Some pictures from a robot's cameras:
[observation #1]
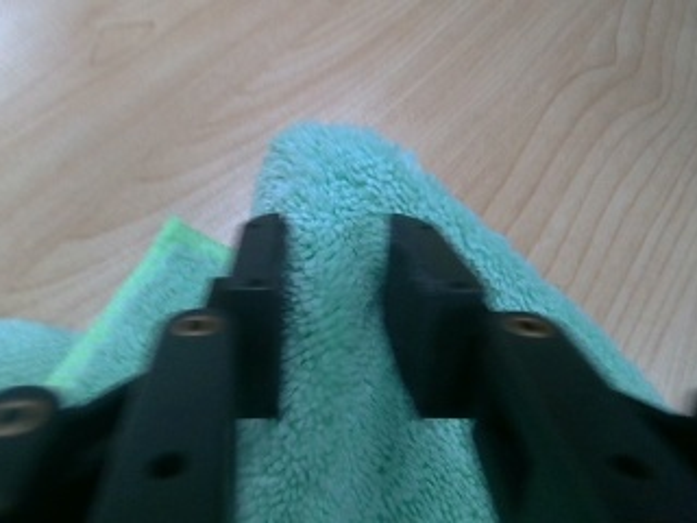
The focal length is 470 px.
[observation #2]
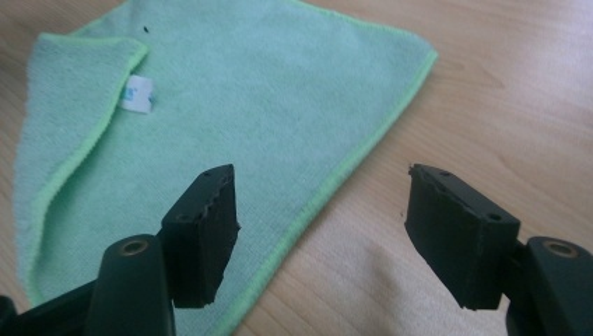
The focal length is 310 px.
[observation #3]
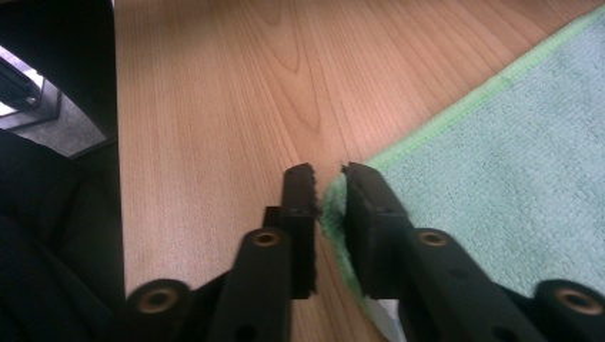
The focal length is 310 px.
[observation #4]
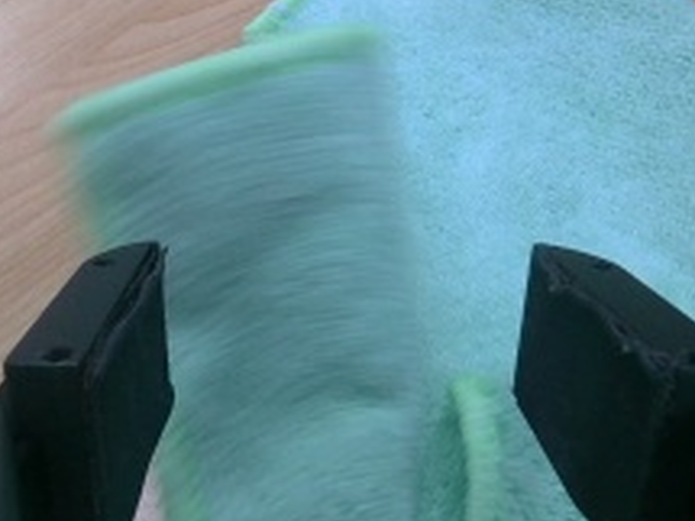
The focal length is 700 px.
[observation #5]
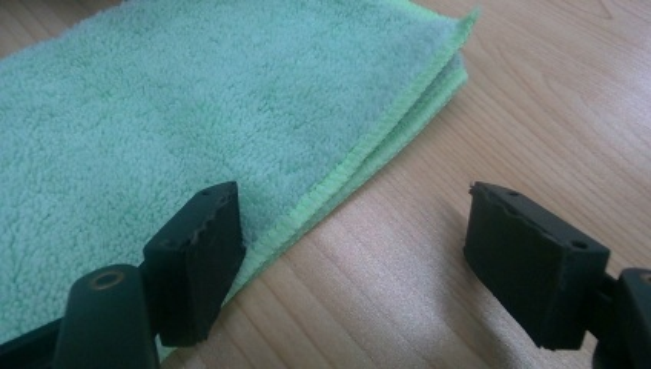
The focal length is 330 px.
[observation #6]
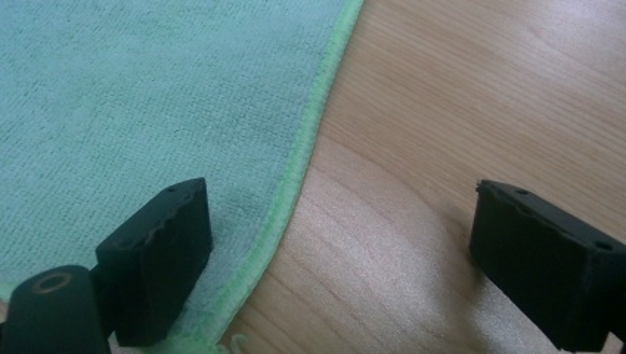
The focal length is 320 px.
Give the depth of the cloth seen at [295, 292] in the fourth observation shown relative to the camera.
15.5 centimeters.
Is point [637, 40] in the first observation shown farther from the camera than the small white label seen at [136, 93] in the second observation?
Yes.
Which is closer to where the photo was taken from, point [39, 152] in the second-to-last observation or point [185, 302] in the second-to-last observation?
Point [185, 302] in the second-to-last observation.
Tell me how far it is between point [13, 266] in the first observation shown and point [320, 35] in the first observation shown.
14.8 centimeters.
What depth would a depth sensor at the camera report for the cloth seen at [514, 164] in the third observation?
13.1 centimeters.
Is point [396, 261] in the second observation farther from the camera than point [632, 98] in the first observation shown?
No.
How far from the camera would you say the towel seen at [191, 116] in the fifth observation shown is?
10.5 centimeters.
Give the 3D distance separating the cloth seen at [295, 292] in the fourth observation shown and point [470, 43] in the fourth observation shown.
10.4 centimeters.
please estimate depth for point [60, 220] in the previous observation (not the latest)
9.1 centimeters.
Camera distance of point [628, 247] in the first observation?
19.1 centimeters.
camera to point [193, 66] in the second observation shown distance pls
21.1 centimeters.
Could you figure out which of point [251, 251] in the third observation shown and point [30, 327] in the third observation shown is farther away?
Point [30, 327] in the third observation shown.
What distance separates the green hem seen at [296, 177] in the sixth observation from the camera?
11.1 centimeters.
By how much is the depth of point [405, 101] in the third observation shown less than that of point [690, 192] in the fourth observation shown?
4.1 centimeters.
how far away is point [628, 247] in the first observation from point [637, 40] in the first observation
11.9 centimeters.
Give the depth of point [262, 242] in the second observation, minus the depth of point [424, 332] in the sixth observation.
5.3 centimeters.
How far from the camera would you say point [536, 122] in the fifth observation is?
12.3 centimeters.
